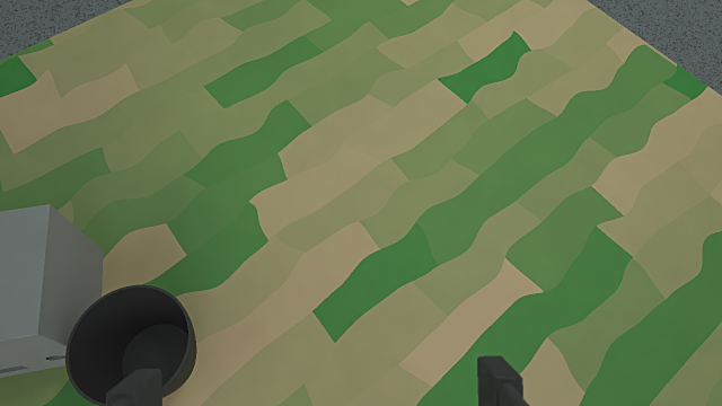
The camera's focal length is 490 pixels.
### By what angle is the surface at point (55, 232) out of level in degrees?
90°

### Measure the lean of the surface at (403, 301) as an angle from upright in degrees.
90°

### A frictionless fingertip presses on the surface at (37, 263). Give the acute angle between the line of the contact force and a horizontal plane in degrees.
89°

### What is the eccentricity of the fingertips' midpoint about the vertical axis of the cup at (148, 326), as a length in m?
0.112 m

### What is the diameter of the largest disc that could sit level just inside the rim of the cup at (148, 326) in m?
0.060 m

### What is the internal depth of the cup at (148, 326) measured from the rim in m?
0.047 m

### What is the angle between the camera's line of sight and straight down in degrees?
27°

